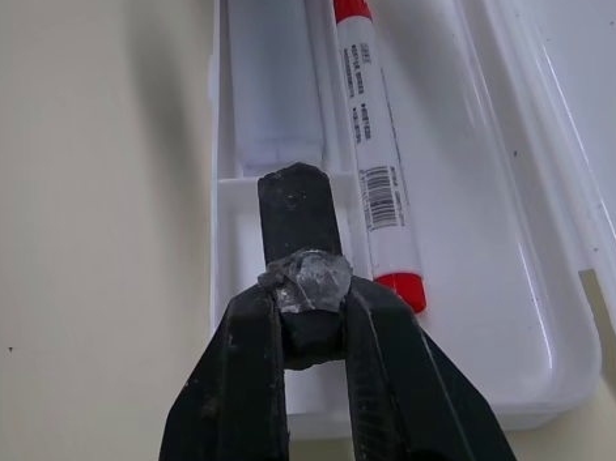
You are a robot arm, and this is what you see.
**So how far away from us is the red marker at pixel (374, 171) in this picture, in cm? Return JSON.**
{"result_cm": 15.2}

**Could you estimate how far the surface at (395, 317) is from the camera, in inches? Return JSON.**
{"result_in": 3.1}

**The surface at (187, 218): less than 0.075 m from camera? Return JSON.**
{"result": false}

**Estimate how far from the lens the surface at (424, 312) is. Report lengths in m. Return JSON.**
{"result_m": 0.144}

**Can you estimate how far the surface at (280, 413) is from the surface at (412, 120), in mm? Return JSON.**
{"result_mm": 130}

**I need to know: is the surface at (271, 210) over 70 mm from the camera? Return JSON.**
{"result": true}

